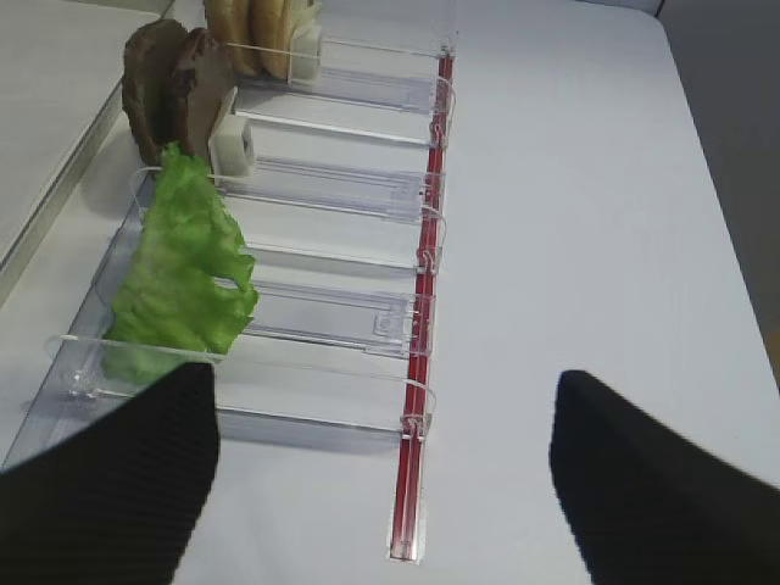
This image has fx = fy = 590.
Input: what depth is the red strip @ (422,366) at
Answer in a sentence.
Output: It's roughly 323 millimeters from the lens.
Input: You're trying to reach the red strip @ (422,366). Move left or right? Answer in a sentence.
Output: That's right.
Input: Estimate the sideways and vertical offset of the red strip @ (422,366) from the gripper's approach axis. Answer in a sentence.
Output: Move the gripper 17 millimeters right and 97 millimeters down.
